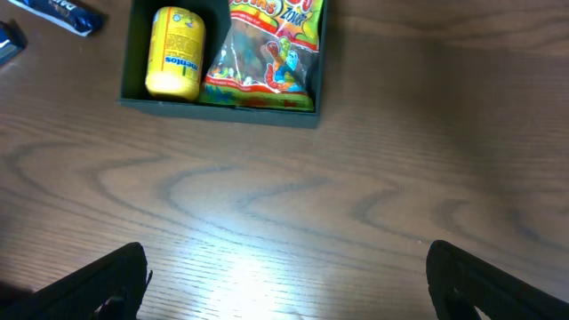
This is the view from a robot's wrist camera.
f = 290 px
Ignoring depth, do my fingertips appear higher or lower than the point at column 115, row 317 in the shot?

higher

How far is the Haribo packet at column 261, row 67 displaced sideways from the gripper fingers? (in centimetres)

2.4 left

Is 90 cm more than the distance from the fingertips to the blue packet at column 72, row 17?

yes

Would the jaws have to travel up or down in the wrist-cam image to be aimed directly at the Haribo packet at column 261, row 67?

up

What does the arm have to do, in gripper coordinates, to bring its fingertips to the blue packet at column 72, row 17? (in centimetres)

25.6 left / 8.4 up / 31.1 forward

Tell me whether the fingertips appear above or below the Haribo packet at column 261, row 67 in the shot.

below

